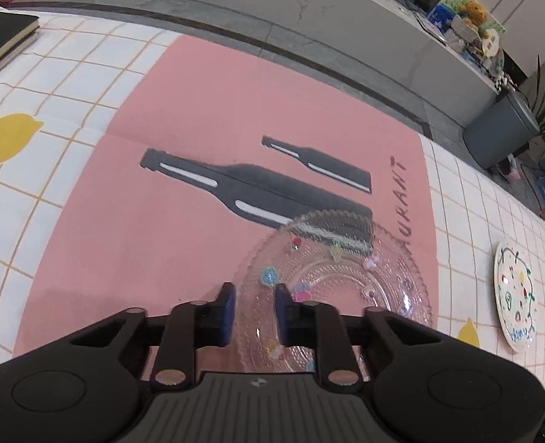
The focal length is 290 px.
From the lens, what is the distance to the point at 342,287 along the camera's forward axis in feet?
0.632

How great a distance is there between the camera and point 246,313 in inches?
6.28

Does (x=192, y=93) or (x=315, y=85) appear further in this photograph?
(x=315, y=85)

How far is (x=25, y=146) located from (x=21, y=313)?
11.9 centimetres

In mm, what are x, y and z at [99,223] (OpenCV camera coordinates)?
(-103, 1, 154)

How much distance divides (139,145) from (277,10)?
1150mm

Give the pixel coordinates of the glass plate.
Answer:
[335,285]

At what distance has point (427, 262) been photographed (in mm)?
232

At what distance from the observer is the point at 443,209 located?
0.890 feet

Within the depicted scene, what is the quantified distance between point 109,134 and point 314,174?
15.5cm

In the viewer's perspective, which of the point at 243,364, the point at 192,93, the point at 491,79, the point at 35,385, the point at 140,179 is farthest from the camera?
the point at 491,79

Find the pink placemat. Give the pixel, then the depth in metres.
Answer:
(217, 123), 0.213 metres

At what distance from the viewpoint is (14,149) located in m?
0.147

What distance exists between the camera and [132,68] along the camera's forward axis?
0.209 m

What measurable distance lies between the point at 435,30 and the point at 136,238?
4.875 ft

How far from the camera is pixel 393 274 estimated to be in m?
0.213

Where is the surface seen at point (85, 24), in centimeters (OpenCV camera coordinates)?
(-19.8, -21.5, 21.6)

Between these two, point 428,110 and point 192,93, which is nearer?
point 192,93

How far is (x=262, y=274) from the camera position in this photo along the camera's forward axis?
17.6 cm
